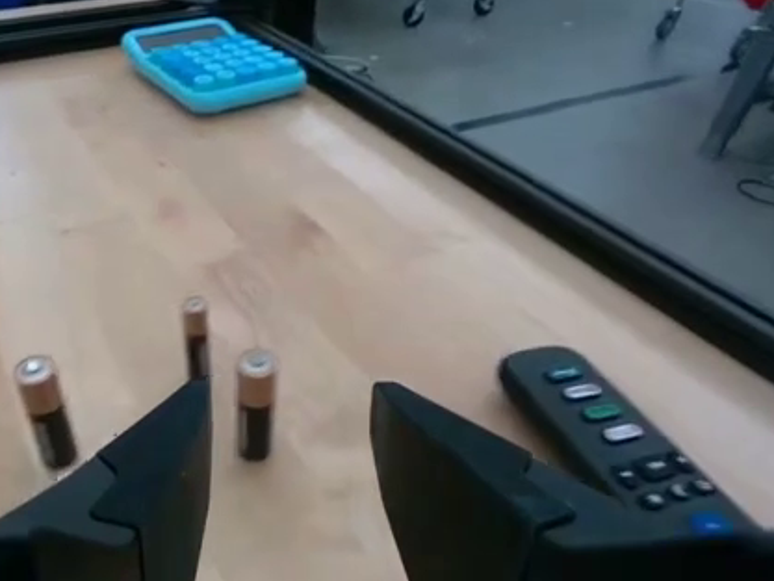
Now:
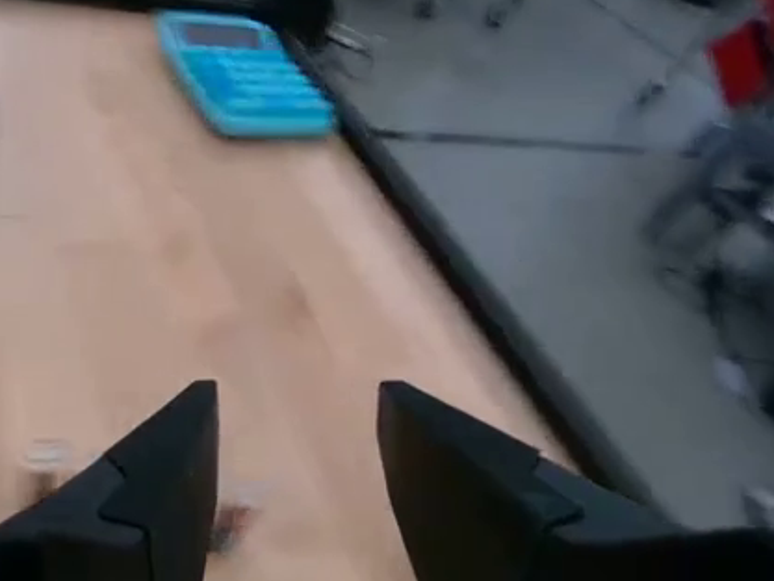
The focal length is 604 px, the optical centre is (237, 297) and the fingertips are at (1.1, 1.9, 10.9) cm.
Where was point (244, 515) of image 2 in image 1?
[283, 418]
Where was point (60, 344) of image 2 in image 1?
[64, 311]
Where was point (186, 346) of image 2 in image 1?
[192, 286]
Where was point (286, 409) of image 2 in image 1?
[311, 319]
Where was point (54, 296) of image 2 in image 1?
[54, 273]
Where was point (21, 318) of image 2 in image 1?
[23, 297]
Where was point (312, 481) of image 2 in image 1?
[354, 377]
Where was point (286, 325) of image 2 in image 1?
[298, 248]
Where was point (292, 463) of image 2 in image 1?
[327, 364]
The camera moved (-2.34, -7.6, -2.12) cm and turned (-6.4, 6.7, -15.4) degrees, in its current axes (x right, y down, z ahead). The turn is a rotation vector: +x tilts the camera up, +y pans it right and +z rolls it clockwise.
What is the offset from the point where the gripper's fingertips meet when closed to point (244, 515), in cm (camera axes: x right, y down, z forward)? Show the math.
In image 1: (283, 418)
Lens distortion: small
Without the rotation = (283, 418) rotated by (6.4, -6.7, 15.4) degrees = (189, 348)
Disparity in y = 348 - 515 = -167 px
Pixels from centre = 348 - 297 = 51 px
Depth = (focal length * move down - pixels from centre * move ahead) / disparity = (604 * (-7.6) - 51 * (-2.12)) / (-167) = (-4590.4 - (-108.12)) / (-167) = -4482.28 / (-167) = 26.8 cm
Right of the camera = (x - centre x) * depth / focal length = (244 - 237) * 26.8 / 604 = 0.3 cm
Down from the camera = (y - centre y) * depth / focal length = (515 - 297) * 26.8 / 604 = 9.7 cm
From the fingertips = (right, down, depth) - fingertips = (0.3, 9.7, 26.8) - (1.1, 1.9, 10.9) = (-0.8, 7.8, 15.9) cm
Between the fingers? no
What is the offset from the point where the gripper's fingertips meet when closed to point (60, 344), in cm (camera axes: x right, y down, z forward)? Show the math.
In image 1: (64, 311)
Lens distortion: small
Without the rotation = (64, 311) rotated by (6.4, -6.7, 15.4) degrees = (-4, 185)
Disparity in y = 185 - 344 = -159 px
Pixels from centre = 185 - 297 = -112 px
Depth = (focal length * move down - pixels from centre * move ahead) / disparity = (604 * (-7.6) - (-112) * (-2.12)) / (-159) = (-4590.4 - 237.44) / (-159) = -4827.84 / (-159) = 30.4 cm
Right of the camera = (x - centre x) * depth / focal length = (60 - 237) * 30.4 / 604 = -8.9 cm
Down from the camera = (y - centre y) * depth / focal length = (344 - 297) * 30.4 / 604 = 2.4 cm
From the fingertips = (right, down, depth) - fingertips = (-8.9, 2.4, 30.4) - (1.1, 1.9, 10.9) = (-10.0, 0.5, 19.5) cm
Between the fingers? no
